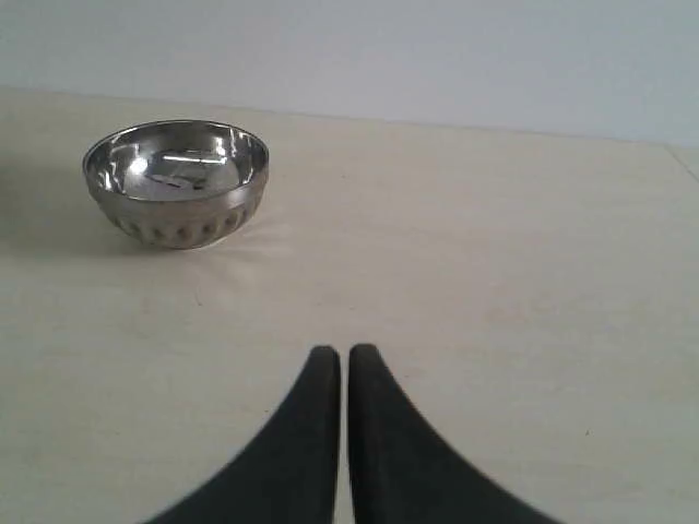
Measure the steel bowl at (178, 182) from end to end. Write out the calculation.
Physical span ≈ 12.4 cm
Edge pixels: (87, 184), (264, 184)
Apparent span = 264 - 87 = 177 px
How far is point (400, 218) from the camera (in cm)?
49.1
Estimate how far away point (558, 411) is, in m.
0.33
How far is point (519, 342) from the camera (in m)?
0.37
